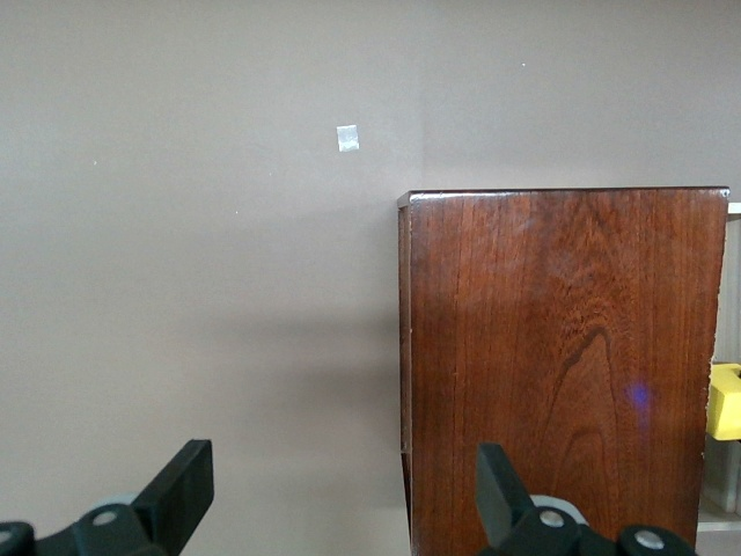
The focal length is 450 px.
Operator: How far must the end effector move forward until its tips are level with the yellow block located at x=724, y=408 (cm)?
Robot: I'd say 24.3 cm.
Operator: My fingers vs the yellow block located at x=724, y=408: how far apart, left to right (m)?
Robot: I'd say 0.334 m to the right.
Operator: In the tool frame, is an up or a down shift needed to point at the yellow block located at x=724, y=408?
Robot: It's down.
